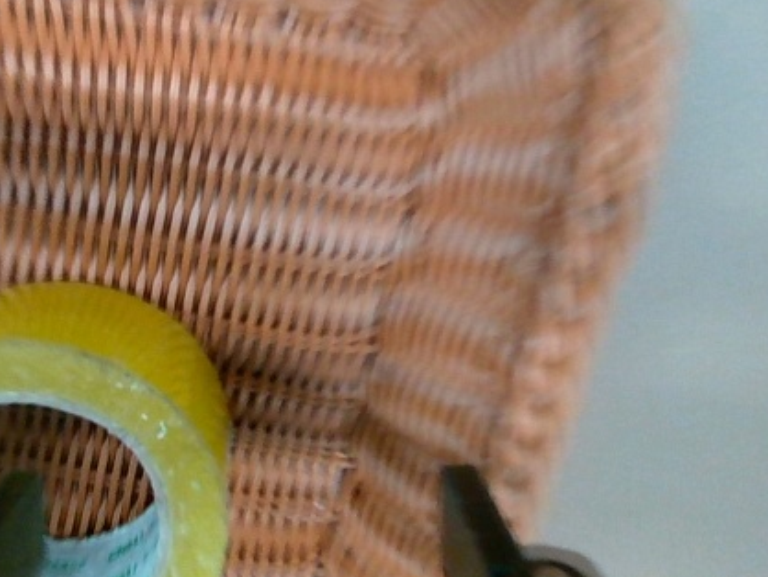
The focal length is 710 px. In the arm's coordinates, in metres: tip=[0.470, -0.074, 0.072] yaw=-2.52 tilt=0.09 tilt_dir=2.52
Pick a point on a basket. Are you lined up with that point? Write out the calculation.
Basket: pixel (315, 98)
Going straight down, the gripper lands at: (247, 372)
Offset right in the picture ≈ 0.022 m
Offset up in the picture ≈ 0.087 m
Picture right, in the arm's axes = (cos(yaw), sin(yaw)) = (cos(-2.52), sin(-2.52)) = (-0.813, -0.582)
Picture up, in the arm's axes = (-sin(yaw), cos(yaw)) = (0.582, -0.813)
Move = offset right × picture right + offset up × picture up = 0.022 × (-0.813, -0.582) + 0.087 × (0.582, -0.813) = (0.033, -0.084) m
Target = tip + move = (0.470, -0.074) + (0.033, -0.084) = (0.503, -0.158) m
Distance to move = √(0.033² + (-0.084)²) = 0.090 m
Lined up (within 0.02 m)? 0.090 ≥ 0.02, so no
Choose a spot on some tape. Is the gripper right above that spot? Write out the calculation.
Tape: pixel (78, 350)
Going straight down, the gripper lands at: (247, 372)
Offset right in the picture ≈ -0.040 m
Offset up in the picture ≈ 0.026 m
Picture right, in the arm's axes = (cos(yaw), sin(yaw)) = (cos(-2.52), sin(-2.52)) = (-0.813, -0.582)
Picture up, in the arm's axes = (-sin(yaw), cos(yaw)) = (0.582, -0.813)
Move = offset right × picture right + offset up × picture up = -0.040 × (-0.813, -0.582) + 0.026 × (0.582, -0.813) = (0.048, 0.002) m
Target = tip + move = (0.470, -0.074) + (0.048, 0.002) = (0.518, -0.072) m
Distance to move = √(0.048² + 0.002²) = 0.048 m
Lined up (within 0.02 m)? 0.048 ≥ 0.02, so no
